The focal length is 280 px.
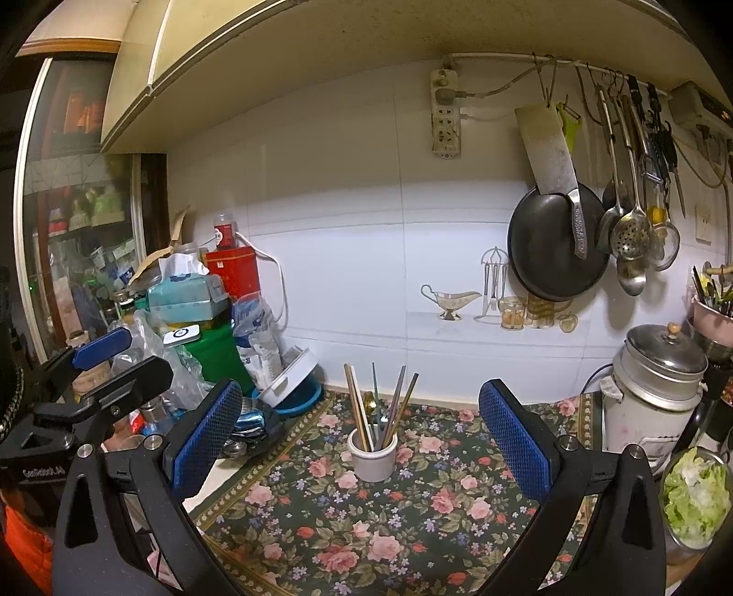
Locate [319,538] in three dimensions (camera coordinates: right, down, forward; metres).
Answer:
(-0.065, 0.396, 0.350)

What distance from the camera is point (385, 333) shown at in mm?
679

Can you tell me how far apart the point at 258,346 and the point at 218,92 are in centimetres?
63.3

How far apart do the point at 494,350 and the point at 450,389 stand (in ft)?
0.489

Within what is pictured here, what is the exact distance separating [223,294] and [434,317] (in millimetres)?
526

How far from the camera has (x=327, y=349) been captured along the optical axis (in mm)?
759

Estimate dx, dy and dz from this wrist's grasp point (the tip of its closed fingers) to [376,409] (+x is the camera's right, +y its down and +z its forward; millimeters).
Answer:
(35, 173, 401)

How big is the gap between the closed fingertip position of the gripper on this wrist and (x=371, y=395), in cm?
44.6

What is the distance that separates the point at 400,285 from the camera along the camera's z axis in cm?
63.0

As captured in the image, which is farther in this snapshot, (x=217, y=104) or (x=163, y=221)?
(x=163, y=221)

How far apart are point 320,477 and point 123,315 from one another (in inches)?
28.20

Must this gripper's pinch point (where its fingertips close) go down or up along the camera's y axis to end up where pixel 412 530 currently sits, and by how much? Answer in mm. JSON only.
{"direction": "down", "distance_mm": 346}

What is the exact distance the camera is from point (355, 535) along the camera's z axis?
0.358 metres

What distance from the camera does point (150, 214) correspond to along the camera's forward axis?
81.5 cm

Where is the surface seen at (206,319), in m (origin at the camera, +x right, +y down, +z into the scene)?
(-0.366, 0.038, 0.612)

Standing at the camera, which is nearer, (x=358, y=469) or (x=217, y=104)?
(x=358, y=469)

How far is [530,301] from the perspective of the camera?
527 millimetres

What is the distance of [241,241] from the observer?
763 millimetres

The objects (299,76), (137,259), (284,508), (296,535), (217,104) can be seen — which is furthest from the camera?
(137,259)

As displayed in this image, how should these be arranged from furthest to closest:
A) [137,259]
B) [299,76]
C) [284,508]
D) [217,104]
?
1. [137,259]
2. [217,104]
3. [299,76]
4. [284,508]

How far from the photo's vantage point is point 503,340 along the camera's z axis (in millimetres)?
573

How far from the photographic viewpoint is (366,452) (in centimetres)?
49.9

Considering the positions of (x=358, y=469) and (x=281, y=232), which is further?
(x=281, y=232)

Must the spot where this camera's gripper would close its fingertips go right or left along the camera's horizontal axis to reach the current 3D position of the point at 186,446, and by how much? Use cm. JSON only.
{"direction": "left", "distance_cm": 5.4}

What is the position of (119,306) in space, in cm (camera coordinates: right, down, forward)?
(-75.0, 1.1, 65.4)

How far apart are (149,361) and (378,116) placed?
626 millimetres
